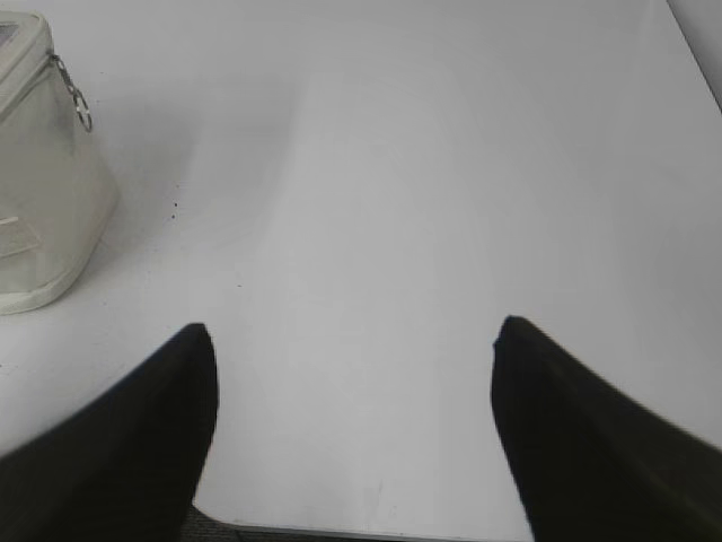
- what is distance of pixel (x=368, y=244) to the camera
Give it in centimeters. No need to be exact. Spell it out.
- Forty centimetres
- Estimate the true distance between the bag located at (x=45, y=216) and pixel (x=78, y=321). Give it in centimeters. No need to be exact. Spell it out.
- Eight centimetres
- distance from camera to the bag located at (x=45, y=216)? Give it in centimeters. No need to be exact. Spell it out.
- Thirty-four centimetres
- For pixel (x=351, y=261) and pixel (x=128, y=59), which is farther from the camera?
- Pixel (x=128, y=59)
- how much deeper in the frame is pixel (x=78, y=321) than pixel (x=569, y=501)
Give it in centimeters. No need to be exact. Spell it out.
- Twenty-nine centimetres
